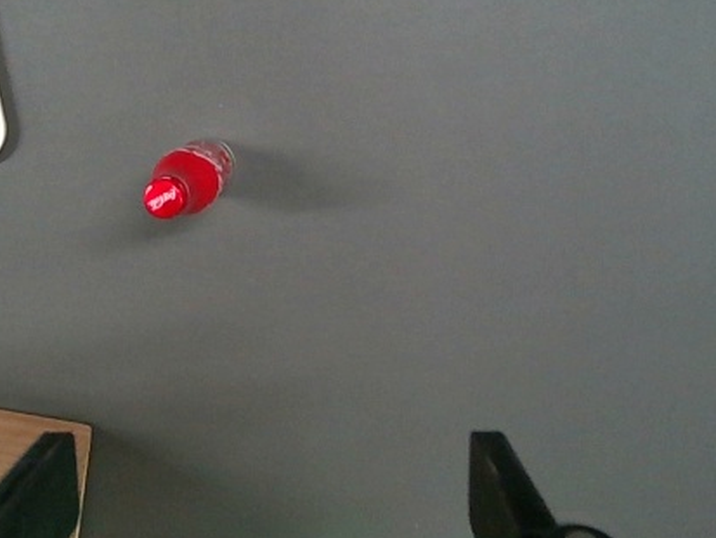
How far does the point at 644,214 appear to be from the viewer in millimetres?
651

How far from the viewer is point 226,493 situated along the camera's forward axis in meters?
0.694

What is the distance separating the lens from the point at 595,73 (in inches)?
24.14

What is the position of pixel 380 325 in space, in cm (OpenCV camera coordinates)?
(2.1, 5.4, 66.0)

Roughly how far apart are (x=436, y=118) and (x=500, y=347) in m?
0.233

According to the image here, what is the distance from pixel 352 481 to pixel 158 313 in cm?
26.2

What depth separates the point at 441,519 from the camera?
720 millimetres

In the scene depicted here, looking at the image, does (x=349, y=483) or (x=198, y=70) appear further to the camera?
(x=349, y=483)

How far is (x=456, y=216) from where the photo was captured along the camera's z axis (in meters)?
0.637

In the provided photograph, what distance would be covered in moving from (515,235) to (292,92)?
0.250 meters

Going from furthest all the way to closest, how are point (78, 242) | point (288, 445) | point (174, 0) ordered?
point (288, 445) > point (78, 242) > point (174, 0)

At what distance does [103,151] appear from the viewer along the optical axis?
0.595 meters

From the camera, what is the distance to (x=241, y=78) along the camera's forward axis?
1.931 feet

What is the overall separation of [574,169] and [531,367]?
0.651ft

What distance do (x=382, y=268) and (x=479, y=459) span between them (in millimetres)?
511

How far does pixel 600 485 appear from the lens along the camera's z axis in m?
0.724

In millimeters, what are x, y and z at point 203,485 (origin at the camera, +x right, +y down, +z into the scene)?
(-158, 220, 690)

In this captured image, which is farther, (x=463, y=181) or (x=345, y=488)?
(x=345, y=488)

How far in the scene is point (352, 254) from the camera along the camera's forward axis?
0.639 meters

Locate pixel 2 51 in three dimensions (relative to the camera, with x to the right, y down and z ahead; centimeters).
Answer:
(-32.0, -19.5, 56.4)

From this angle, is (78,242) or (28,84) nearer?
(28,84)

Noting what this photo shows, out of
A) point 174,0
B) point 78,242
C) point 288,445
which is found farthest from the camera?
point 288,445

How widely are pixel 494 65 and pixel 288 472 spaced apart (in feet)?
1.466
